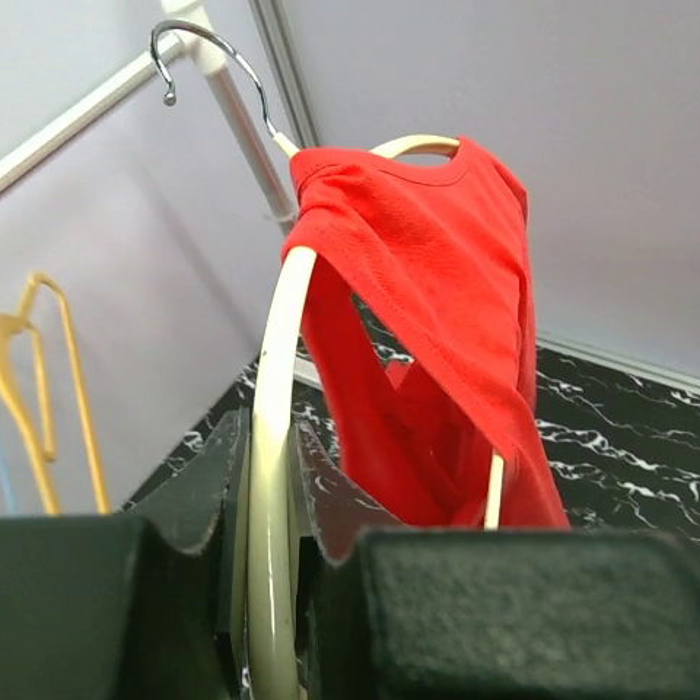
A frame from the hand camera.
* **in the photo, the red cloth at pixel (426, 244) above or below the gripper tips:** Above
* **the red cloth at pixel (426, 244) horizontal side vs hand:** Right
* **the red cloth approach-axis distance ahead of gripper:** 7.7cm
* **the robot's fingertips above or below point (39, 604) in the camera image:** Above
